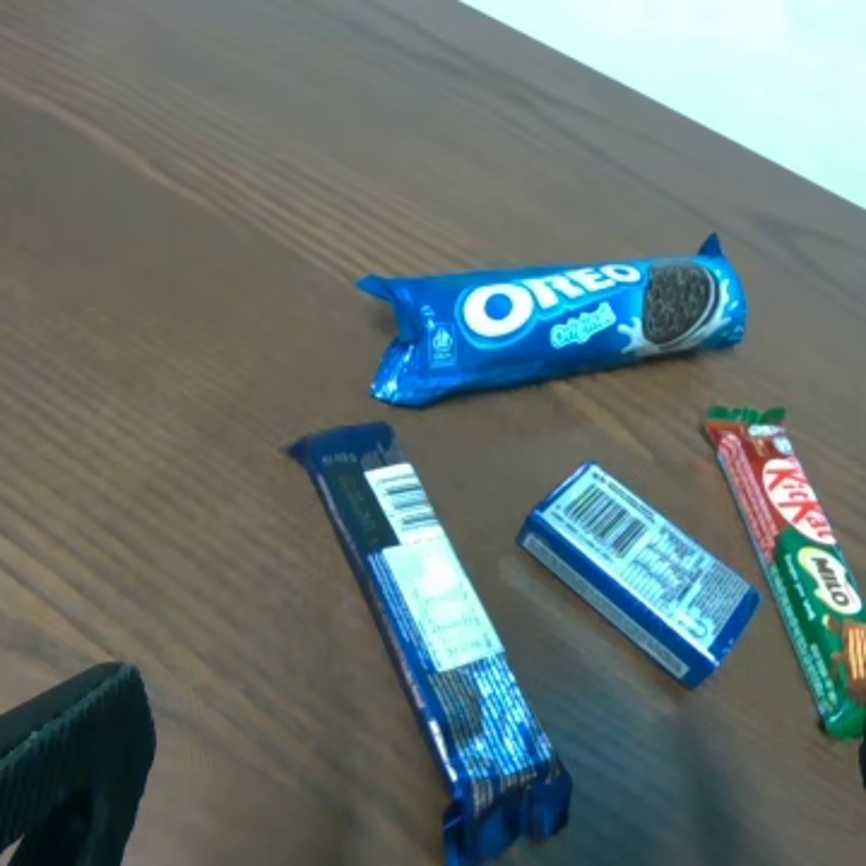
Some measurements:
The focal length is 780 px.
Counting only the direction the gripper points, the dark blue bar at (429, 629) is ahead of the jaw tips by 0.106 metres.
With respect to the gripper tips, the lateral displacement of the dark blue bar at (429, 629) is 0.021 metres left.
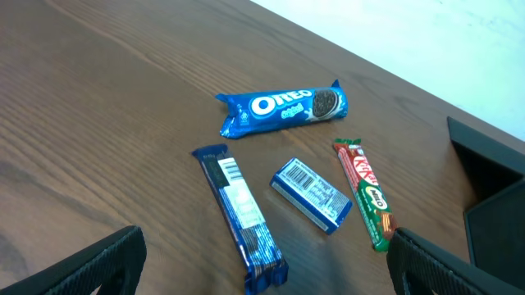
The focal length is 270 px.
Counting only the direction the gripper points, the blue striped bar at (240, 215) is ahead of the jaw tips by 0.104 metres.
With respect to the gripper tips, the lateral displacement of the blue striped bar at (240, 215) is 0.020 metres left.
